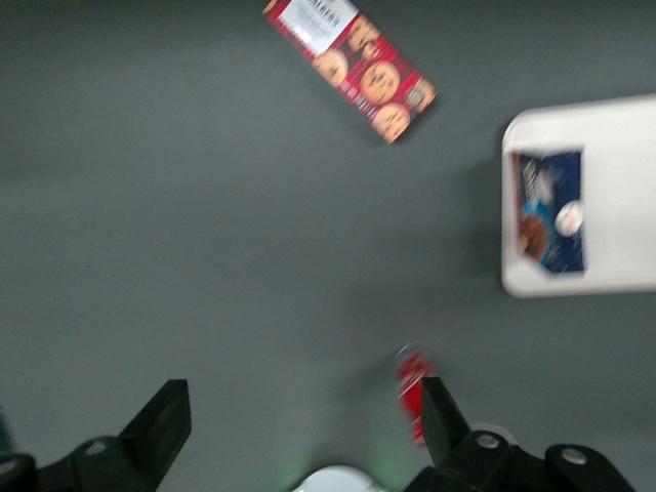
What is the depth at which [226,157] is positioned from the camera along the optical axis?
575 mm

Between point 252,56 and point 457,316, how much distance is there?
0.478 metres

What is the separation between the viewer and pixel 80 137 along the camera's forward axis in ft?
1.904

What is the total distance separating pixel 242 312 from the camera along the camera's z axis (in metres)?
0.637

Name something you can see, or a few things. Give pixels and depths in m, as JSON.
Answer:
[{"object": "cookie box", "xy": [549, 210], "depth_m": 0.463}, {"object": "tray", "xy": [615, 195], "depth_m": 0.535}]

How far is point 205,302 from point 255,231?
0.481 ft

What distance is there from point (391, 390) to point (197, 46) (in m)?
0.589

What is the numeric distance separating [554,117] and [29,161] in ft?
2.476

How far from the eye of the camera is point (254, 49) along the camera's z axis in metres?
0.528

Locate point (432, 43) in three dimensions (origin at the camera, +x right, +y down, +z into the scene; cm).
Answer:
(13.1, -27.0, 51.4)

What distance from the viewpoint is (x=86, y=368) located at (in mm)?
678

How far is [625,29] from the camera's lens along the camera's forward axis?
496 mm

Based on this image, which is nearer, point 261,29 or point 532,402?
point 261,29

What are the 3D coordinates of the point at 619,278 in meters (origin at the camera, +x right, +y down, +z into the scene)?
(0.413, 0.038, 0.565)

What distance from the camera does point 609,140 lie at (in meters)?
0.519

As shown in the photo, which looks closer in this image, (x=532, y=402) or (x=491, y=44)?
(x=491, y=44)

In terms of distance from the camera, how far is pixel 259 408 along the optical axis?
675mm
